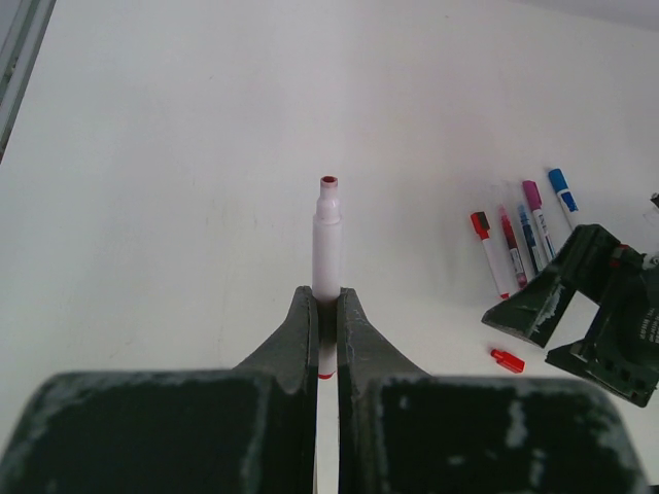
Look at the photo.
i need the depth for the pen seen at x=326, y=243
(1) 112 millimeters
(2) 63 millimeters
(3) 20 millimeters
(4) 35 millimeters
(1)
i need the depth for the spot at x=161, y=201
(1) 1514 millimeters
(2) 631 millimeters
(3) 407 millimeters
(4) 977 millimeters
(3)
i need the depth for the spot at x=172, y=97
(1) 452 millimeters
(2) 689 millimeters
(1)
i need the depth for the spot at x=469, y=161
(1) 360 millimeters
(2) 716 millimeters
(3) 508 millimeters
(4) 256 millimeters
(3)
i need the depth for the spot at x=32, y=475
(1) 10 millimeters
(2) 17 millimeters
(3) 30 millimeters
(3)
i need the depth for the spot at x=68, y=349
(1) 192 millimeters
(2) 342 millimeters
(2)
